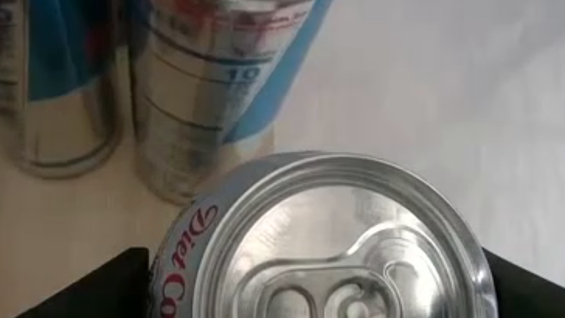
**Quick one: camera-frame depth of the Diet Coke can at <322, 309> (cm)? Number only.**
8.3

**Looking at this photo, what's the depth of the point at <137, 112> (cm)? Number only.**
16.7

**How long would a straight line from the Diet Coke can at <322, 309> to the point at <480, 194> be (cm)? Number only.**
25.8

